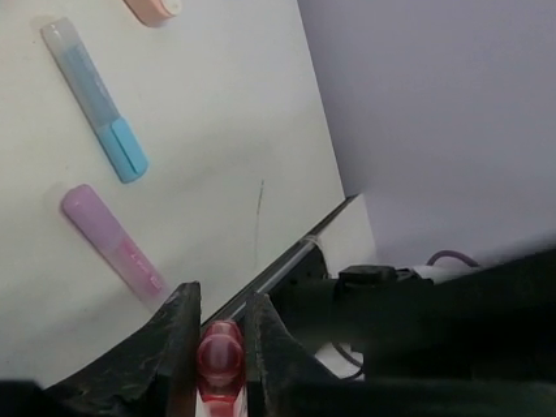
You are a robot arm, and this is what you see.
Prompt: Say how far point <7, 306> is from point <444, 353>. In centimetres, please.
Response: approx. 24 cm

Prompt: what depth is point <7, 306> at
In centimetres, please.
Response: approx. 28 cm

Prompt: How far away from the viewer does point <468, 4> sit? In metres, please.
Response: approx. 0.66 m

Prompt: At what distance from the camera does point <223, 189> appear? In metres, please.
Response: approx. 0.49 m

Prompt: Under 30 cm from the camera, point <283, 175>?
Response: no

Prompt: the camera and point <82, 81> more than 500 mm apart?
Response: no

